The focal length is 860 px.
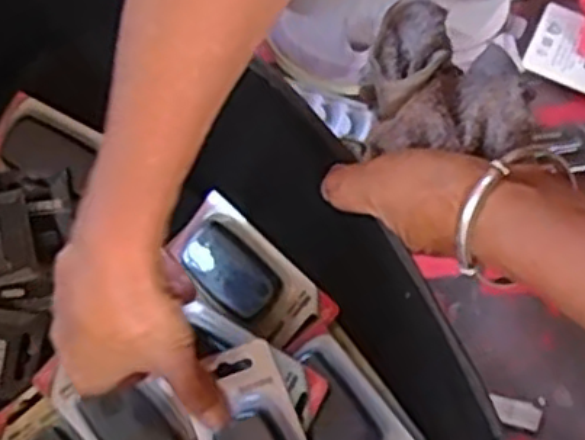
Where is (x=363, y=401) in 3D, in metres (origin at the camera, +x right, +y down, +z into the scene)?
(0.040, 0.101, 0.482)

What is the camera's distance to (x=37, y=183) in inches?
21.66

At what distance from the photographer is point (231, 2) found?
0.33 m

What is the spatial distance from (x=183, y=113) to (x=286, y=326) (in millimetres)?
205

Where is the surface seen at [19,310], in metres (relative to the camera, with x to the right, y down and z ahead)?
(-0.175, 0.058, 0.552)

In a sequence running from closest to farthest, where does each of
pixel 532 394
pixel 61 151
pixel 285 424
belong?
pixel 285 424 < pixel 61 151 < pixel 532 394

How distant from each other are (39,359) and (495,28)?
41.5 cm

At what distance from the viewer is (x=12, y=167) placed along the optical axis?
555 mm

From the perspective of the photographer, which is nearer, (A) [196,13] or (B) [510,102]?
(A) [196,13]

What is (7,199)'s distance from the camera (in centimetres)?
53.8

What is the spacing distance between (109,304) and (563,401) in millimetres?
444

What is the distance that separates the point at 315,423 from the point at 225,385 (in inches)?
2.10

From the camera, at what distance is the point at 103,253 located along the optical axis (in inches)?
14.28

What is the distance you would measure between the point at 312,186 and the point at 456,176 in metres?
0.18

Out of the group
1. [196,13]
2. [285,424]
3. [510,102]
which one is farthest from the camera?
[285,424]

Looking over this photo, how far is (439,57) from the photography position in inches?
15.39

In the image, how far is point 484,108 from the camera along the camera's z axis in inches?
14.39

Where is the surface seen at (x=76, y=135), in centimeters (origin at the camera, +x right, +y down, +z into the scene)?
(-14.2, -5.6, 56.4)

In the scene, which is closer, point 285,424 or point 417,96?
point 417,96

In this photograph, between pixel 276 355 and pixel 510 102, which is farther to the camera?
pixel 276 355

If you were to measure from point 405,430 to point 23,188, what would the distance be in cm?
28.3

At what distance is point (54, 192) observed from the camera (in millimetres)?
549

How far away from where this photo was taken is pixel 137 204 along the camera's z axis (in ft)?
1.15
